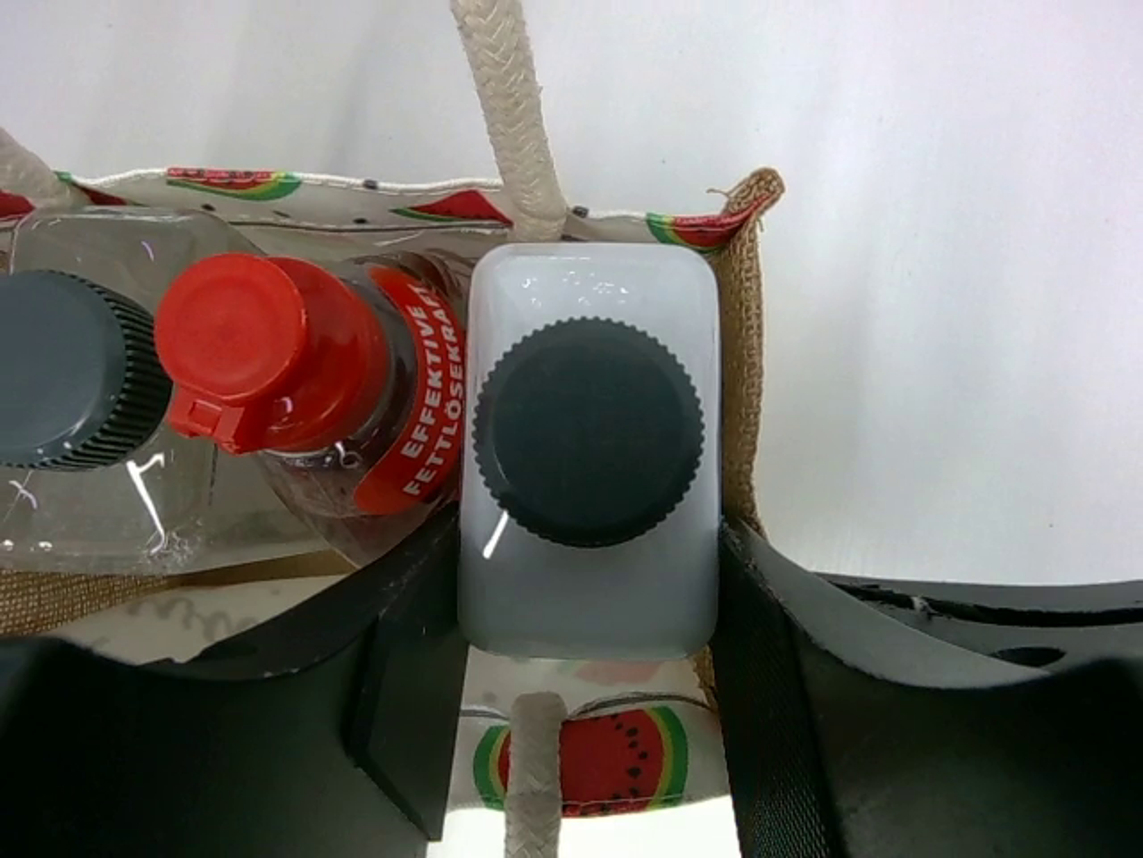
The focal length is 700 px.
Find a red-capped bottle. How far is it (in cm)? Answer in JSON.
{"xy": [327, 370], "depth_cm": 9.7}
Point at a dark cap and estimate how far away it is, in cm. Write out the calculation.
Position in the image: (84, 385)
Edge pixels: (85, 281), (85, 469)
Size in the image = 469 - 281 = 188 px
Real size ~ 3.3 cm
Depth = focal length * real size / size in the image = 700 * 3.3 / 188 = 12.3 cm
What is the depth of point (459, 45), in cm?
31.3
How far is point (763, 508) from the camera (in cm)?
28.9
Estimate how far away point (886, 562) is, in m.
0.285
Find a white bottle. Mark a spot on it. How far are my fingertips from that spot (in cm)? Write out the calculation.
Where the fingertips would meet: at (585, 520), depth ~ 14.9 cm
White bottle: at (590, 496), depth ~ 10.0 cm
Forward = object depth - fingertip depth = 10.0 - 14.9 = -4.9 cm
Right of the fingertips ~ 0.0 cm
Down from the fingertips ~ -1.0 cm
Total distance = sqrt(forward**2 + right**2 + down**2) = sqrt((-4.9)**2 + 0.0**2 + (-1.0)**2) = 5.0 cm
